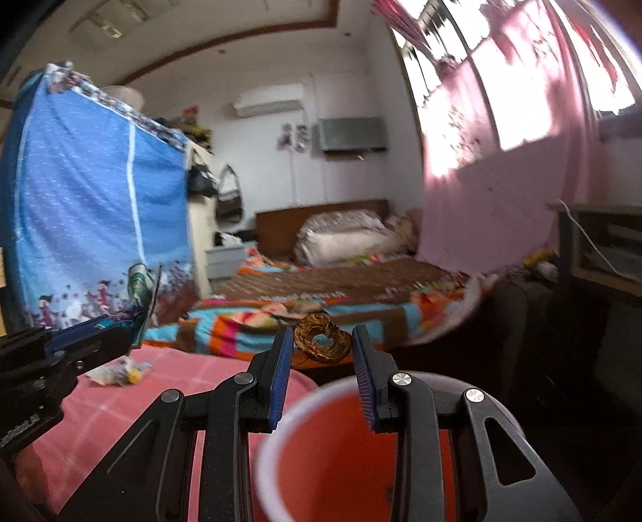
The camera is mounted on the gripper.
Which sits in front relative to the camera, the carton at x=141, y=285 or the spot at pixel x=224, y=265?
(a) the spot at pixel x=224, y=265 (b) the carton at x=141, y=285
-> b
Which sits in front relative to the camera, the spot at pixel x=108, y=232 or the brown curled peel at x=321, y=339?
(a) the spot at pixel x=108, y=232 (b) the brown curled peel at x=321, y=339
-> b
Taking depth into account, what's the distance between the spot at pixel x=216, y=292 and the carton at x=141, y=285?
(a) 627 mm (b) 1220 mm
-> b
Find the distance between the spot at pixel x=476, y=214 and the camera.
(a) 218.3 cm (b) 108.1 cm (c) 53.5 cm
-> b
